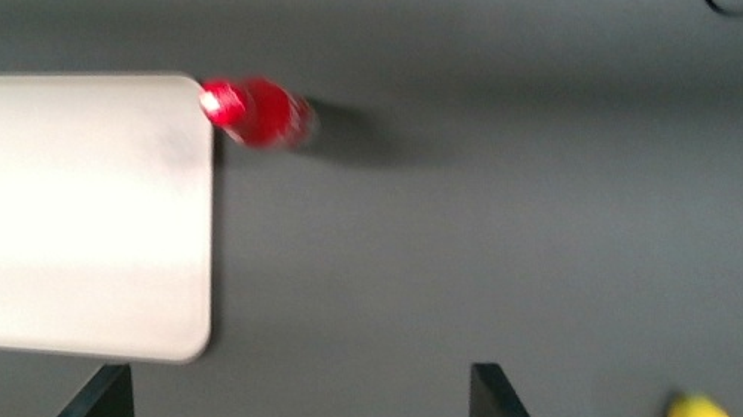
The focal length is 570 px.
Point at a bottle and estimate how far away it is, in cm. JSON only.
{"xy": [262, 117], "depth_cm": 38.7}
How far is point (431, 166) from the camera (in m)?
0.512
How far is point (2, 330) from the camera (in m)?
0.566
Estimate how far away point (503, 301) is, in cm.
50.6
